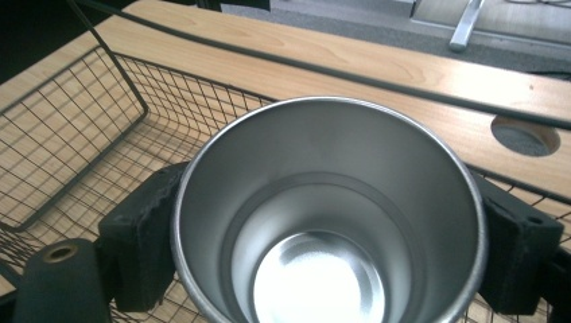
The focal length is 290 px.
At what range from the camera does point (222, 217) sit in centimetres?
9.2

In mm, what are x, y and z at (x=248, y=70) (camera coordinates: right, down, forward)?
(-41, -105, 333)

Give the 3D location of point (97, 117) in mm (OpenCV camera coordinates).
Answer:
(-198, -47, 307)

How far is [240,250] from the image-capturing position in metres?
0.100

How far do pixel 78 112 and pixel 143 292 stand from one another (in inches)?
12.74

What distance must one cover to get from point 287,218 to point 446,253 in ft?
0.185

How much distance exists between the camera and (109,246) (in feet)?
0.205

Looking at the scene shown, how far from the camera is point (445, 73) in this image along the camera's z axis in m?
0.304

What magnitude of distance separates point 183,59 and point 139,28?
12.1 centimetres

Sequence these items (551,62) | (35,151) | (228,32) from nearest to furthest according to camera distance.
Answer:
(35,151)
(228,32)
(551,62)

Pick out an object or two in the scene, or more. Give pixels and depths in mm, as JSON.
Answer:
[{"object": "shiny steel cup", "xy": [322, 222], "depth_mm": 117}]

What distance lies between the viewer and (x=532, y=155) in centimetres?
24.8

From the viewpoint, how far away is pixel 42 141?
29.2 cm

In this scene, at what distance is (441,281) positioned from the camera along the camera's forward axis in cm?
7.5

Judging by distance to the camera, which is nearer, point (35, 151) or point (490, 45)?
point (35, 151)

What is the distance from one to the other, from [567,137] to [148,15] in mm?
527

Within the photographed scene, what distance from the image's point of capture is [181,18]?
428mm

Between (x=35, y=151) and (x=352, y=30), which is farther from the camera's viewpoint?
(x=352, y=30)
